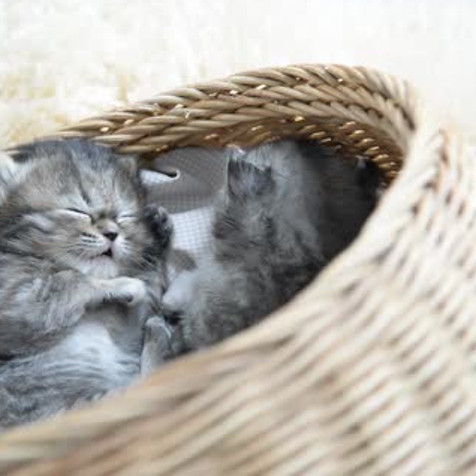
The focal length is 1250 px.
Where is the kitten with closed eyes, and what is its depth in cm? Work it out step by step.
Location: (54, 288)
Edges: (0, 428), (102, 147)
Size in pixels = √((102 - 0)² + (428 - 147)²) = 299 px
Real size ≈ 14.0 cm
Distance from the camera = focal length × real size / size in pixels = 1250 × 14.0 / 299 = 58.5 cm
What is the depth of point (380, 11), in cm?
76.9
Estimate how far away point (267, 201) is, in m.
0.579
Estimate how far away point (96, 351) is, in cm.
57.2
